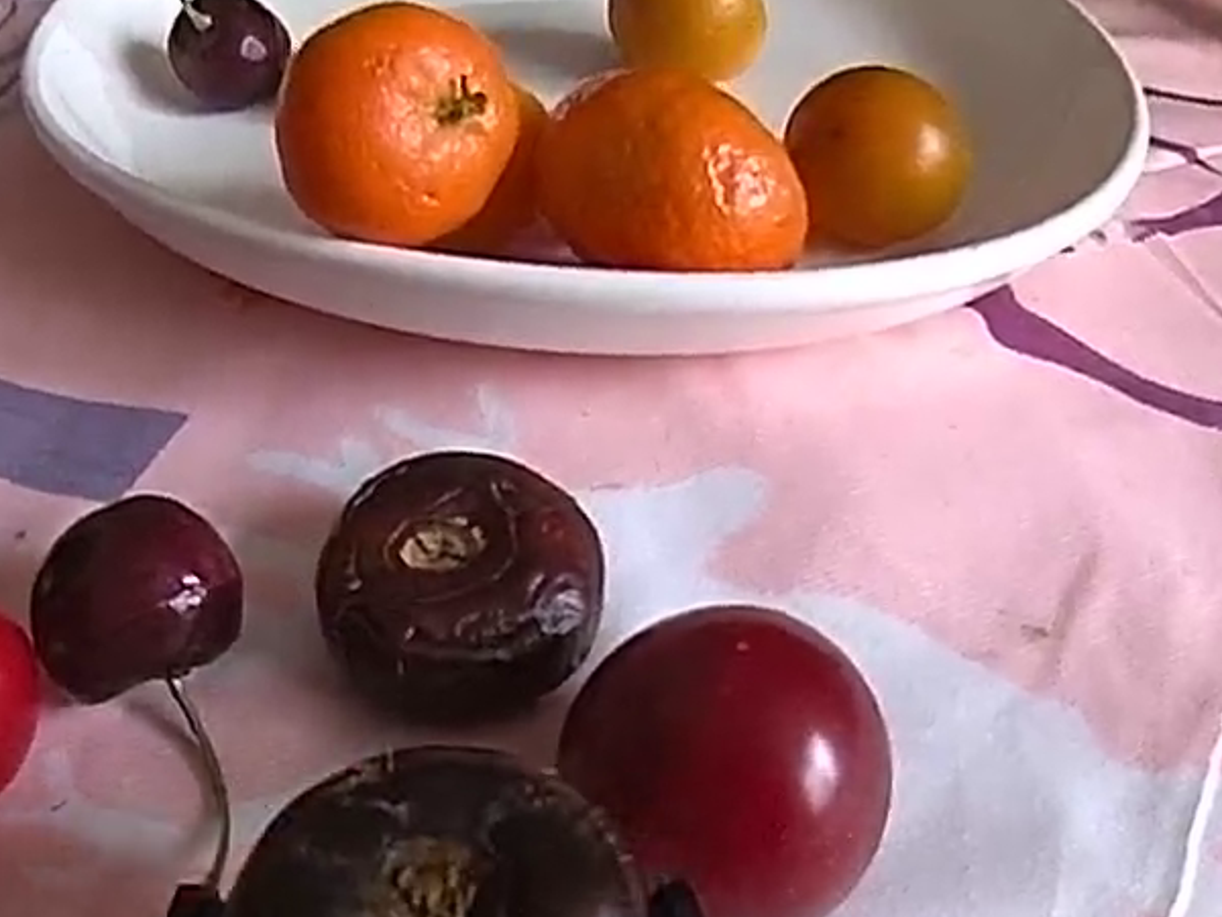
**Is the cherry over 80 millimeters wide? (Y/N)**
N

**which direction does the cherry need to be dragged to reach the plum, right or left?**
right

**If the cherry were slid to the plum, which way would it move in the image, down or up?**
down

